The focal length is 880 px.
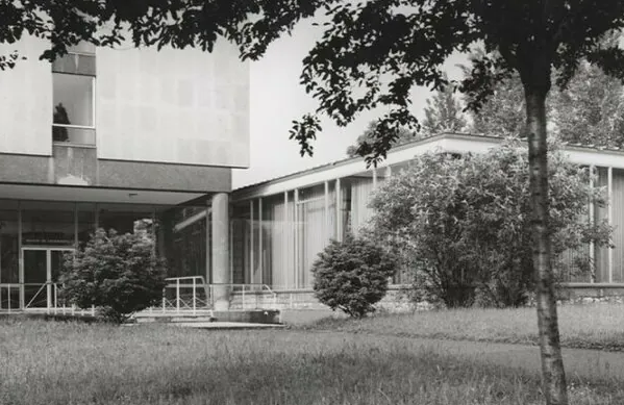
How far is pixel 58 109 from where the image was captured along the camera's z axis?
24.5m

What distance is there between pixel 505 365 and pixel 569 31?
3997mm

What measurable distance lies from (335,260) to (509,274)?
370 cm

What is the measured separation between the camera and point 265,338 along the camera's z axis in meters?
13.3

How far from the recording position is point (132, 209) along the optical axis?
28737 mm

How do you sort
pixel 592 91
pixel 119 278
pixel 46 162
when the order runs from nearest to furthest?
1. pixel 119 278
2. pixel 46 162
3. pixel 592 91

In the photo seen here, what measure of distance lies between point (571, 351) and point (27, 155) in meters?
17.3

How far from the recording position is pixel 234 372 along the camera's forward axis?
26.9ft

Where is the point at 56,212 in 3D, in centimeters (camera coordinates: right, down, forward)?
(-802, 33, 2758)

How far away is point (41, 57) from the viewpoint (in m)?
6.68

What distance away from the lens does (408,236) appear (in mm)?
19117

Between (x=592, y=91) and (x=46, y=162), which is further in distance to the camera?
(x=592, y=91)

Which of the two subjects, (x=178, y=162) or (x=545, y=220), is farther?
(x=178, y=162)

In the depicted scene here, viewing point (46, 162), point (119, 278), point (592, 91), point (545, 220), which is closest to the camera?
point (545, 220)

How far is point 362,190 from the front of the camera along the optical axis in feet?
75.7

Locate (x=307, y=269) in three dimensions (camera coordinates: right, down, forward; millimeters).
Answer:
(-121, 1946, 25598)

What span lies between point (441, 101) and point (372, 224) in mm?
26403

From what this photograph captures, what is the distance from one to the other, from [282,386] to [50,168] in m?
18.6

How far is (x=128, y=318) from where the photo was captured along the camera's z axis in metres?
19.4

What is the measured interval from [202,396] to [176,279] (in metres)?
20.9

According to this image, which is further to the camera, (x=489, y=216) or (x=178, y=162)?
(x=178, y=162)

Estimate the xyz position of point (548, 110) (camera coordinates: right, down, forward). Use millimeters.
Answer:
(11033, -4277, 40754)

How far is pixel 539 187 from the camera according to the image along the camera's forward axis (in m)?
5.62
